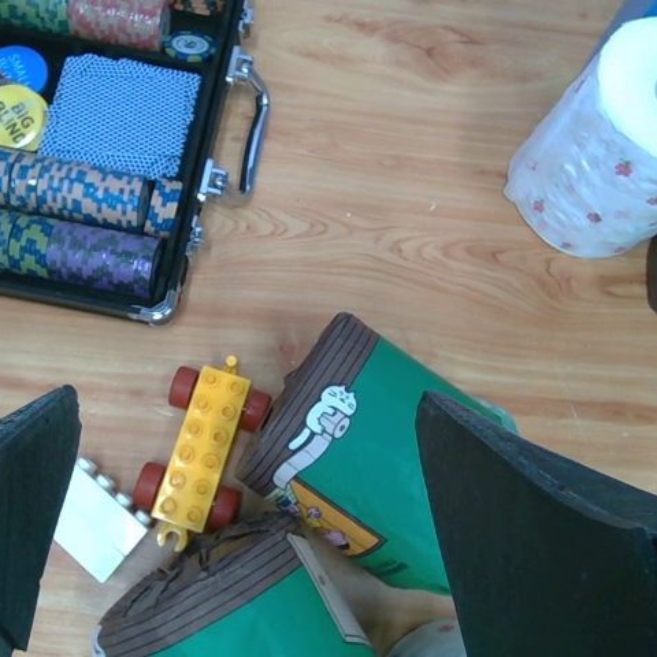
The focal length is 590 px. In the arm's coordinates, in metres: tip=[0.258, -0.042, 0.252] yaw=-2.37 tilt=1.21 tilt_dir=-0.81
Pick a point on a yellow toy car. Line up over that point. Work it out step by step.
Yellow toy car: at (203, 445)
Spot straight below the gripper: (236, 469)
Error right in the picture ≈ -0.019 m
Error up in the picture ≈ 0.017 m
Picture right, in the arm's axes = (cos(yaw), sin(yaw)) = (cos(-2.37), sin(-2.37)) = (-0.717, -0.697)
Picture up, in the arm's axes = (-sin(yaw), cos(yaw)) = (0.697, -0.717)
Move = error right * picture right + error up * picture up = -0.019 * (-0.717, -0.697) + 0.017 * (0.697, -0.717) = (0.025, 0.001) m
New position = tip + move = (0.258, -0.042) + (0.025, 0.001) = (0.283, -0.041) m
Distance to move = sqrt(0.025^2 + 0.001^2) = 0.025 m
Lined up before the move (within 0.02 m)? 0.025 >= 0.02, so no
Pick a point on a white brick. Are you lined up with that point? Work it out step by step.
White brick: at (100, 520)
Spot straight below the gripper: (236, 469)
Error right in the picture ≈ -0.077 m
Error up in the picture ≈ -0.027 m
Picture right, in the arm's axes = (cos(yaw), sin(yaw)) = (cos(-2.37), sin(-2.37)) = (-0.717, -0.697)
Picture up, in the arm's axes = (-sin(yaw), cos(yaw)) = (0.697, -0.717)
Move = error right * picture right + error up * picture up = -0.077 * (-0.717, -0.697) + (-0.027) * (0.697, -0.717) = (0.036, 0.073) m
New position = tip + move = (0.258, -0.042) + (0.036, 0.073) = (0.294, 0.031) m
Distance to move = sqrt(0.036^2 + 0.073^2) = 0.081 m
Lined up (within 0.02 m)? 0.081 >= 0.02, so no
